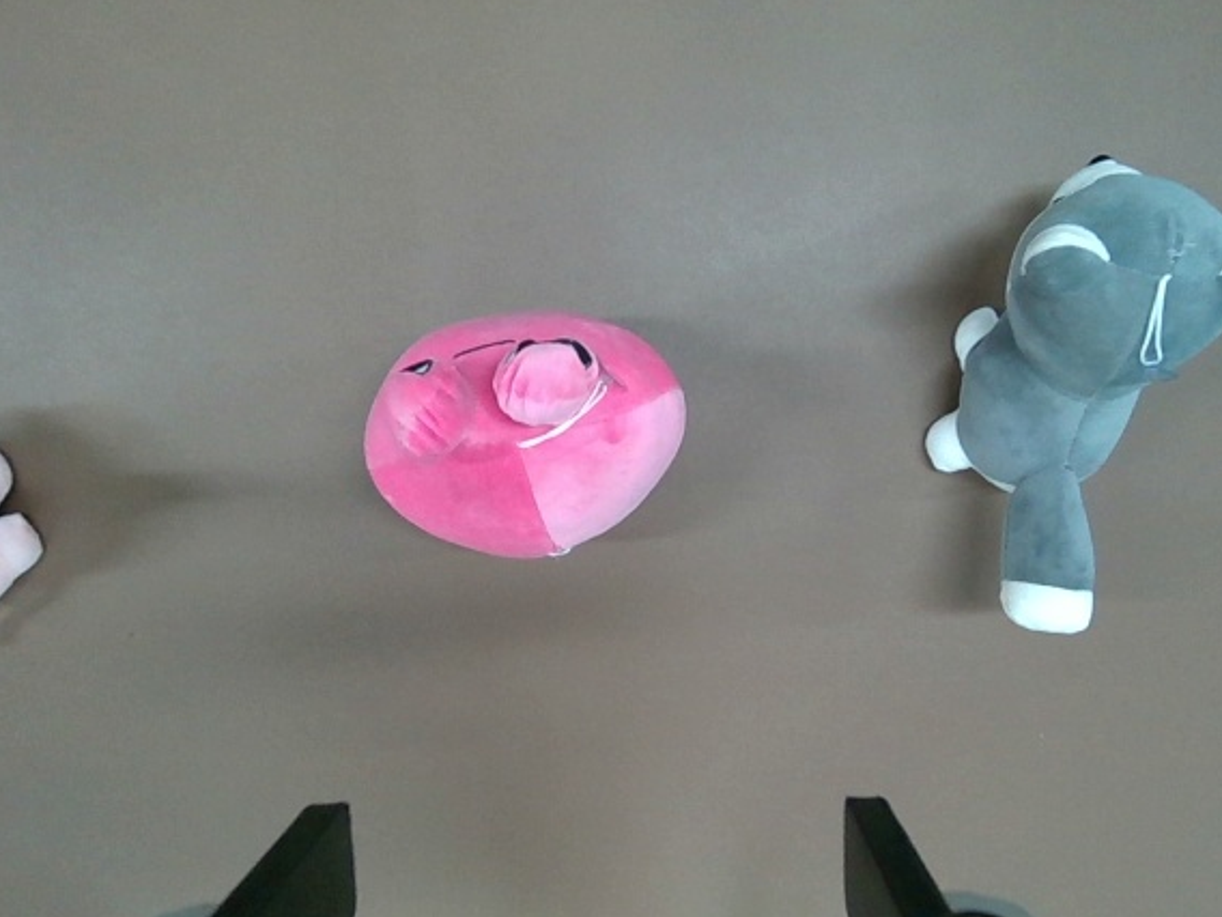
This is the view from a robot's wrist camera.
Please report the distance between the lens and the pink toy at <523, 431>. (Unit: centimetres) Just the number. 42.9
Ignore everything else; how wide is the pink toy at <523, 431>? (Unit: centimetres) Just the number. 18.0
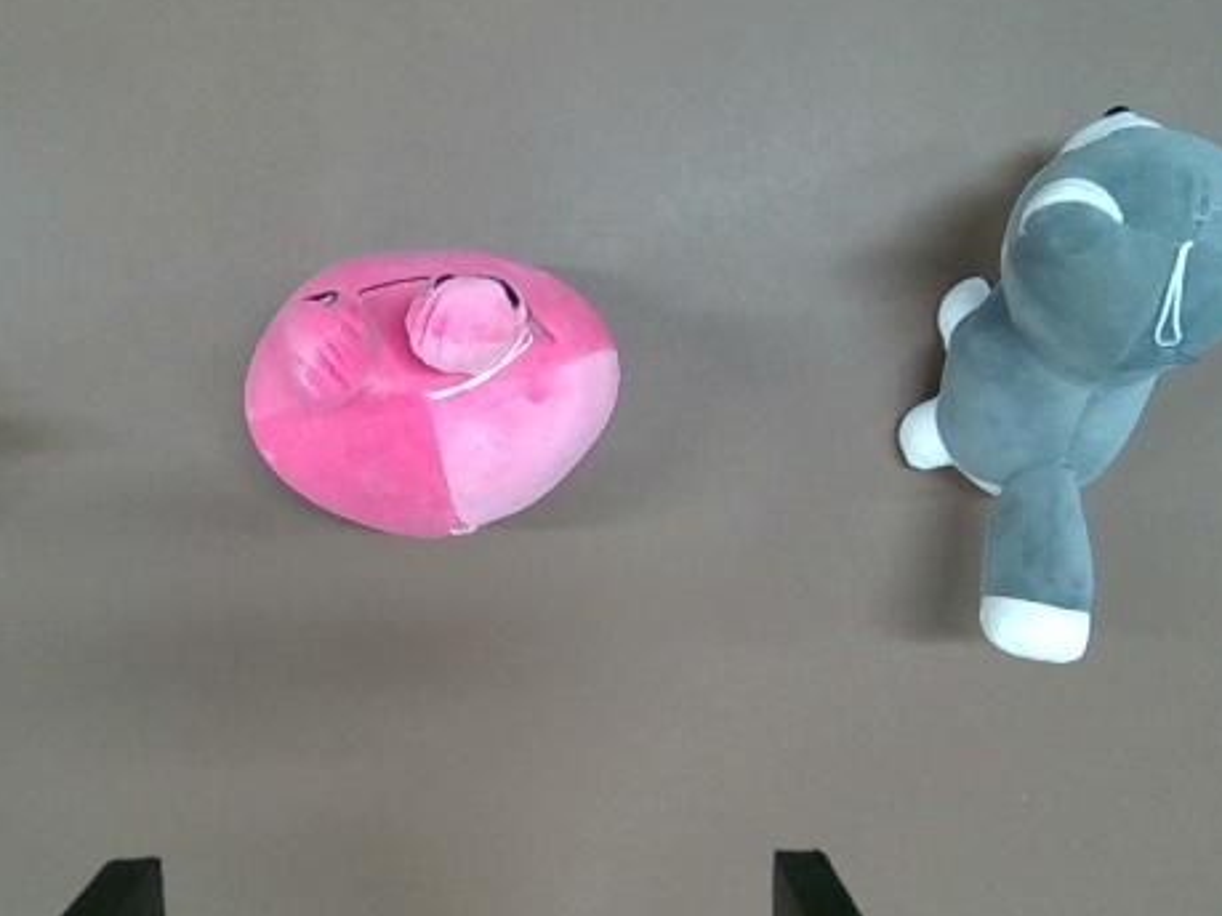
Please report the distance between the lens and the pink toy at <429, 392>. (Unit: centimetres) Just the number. 46.3
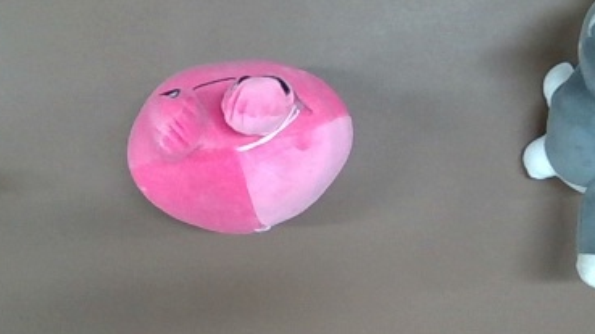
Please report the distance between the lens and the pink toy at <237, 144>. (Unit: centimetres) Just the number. 46.4
